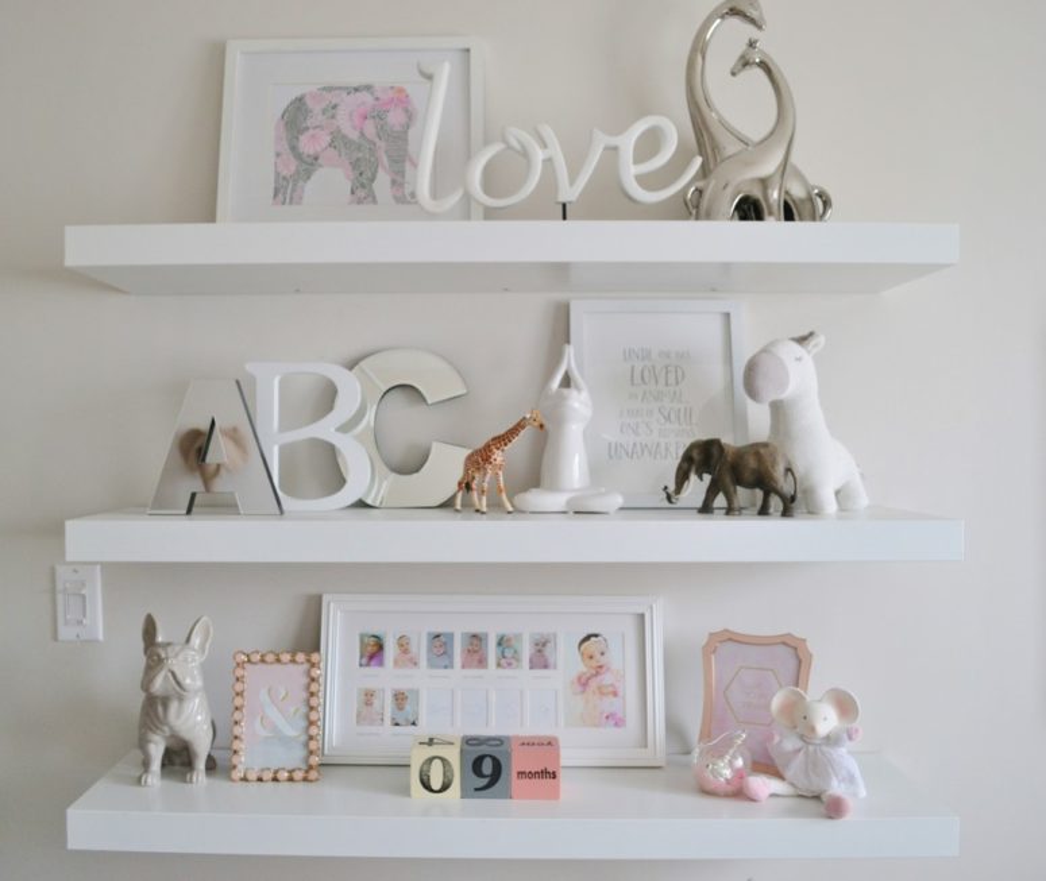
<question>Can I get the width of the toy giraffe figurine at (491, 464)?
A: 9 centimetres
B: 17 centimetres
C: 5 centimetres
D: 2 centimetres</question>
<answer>A: 9 centimetres</answer>
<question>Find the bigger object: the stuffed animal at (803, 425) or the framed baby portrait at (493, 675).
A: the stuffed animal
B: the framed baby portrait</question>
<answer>B: the framed baby portrait</answer>
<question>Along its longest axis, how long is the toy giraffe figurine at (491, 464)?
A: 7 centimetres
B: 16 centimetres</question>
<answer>B: 16 centimetres</answer>
